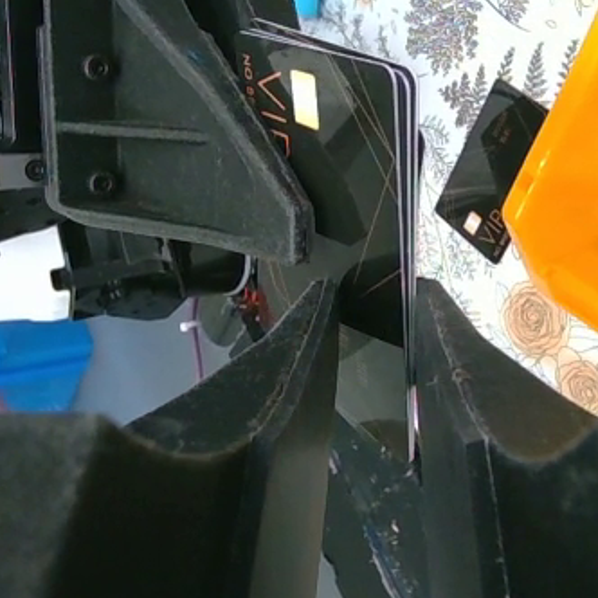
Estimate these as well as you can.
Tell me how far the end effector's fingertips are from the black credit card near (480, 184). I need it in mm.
243

